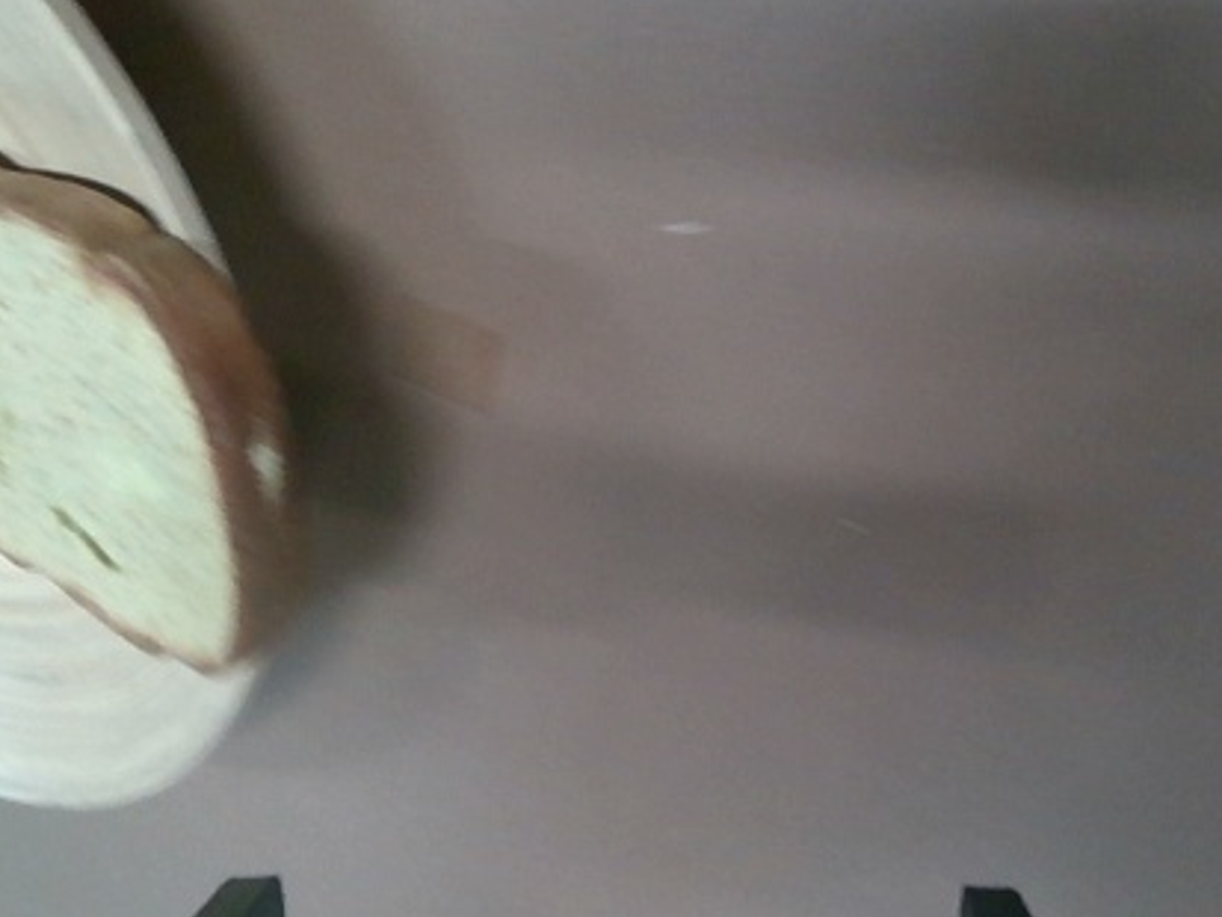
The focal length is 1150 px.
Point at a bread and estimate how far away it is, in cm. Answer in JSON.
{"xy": [99, 380], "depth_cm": 24.6}
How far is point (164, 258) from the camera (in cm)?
23.3
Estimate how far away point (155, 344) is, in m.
0.23
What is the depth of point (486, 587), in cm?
30.4
